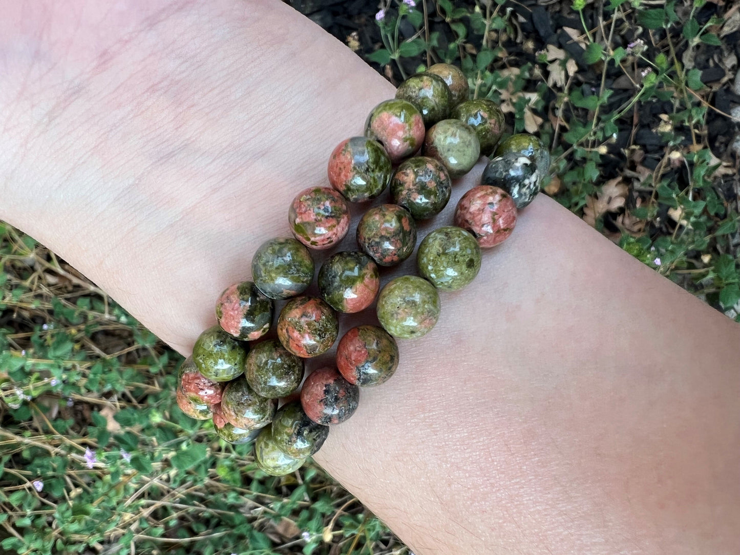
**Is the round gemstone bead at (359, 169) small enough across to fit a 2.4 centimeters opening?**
yes

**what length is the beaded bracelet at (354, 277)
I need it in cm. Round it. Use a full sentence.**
At full length, the beaded bracelet at (354, 277) measures close to 7 centimeters.

